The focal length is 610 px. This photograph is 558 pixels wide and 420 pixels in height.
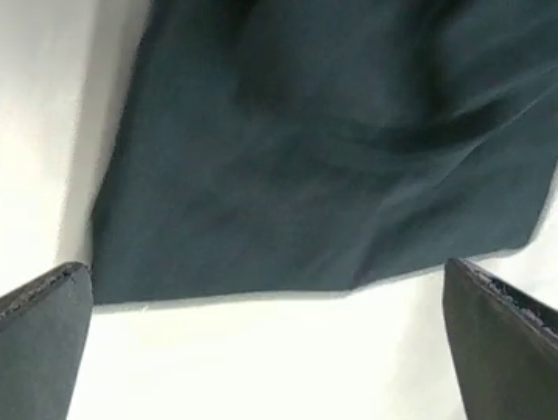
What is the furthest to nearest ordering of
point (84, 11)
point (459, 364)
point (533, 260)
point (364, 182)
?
point (533, 260), point (364, 182), point (84, 11), point (459, 364)

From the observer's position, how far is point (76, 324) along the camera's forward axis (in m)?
0.137

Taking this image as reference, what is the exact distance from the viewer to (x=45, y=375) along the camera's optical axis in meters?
0.118

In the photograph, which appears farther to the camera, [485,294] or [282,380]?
[282,380]

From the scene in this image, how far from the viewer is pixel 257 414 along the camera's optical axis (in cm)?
35.1

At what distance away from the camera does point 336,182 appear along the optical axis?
0.244 meters

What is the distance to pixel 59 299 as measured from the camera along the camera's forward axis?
12.6 centimetres

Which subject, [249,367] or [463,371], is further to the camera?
[249,367]

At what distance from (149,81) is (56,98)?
0.031m

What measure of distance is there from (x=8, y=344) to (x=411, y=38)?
0.584 feet

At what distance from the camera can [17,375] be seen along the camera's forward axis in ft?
0.345

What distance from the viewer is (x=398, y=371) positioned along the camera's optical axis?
1.357 ft

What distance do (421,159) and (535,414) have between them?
15.9cm

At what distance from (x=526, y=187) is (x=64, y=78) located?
0.226 m

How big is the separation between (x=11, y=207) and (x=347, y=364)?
236mm

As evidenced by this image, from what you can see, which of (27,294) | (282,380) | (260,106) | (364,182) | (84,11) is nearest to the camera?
(27,294)

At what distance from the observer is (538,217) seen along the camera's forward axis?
1.058 feet

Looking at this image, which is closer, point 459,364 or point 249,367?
point 459,364

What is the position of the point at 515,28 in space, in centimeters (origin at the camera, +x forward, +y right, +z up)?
(23.3, 9.0, 6.9)

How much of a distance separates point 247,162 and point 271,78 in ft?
0.114

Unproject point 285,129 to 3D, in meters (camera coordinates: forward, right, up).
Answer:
(0.223, 0.002, 0.029)

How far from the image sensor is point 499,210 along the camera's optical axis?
30.2 centimetres

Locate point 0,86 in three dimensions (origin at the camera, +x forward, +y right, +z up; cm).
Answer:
(18.0, -8.4, 3.7)
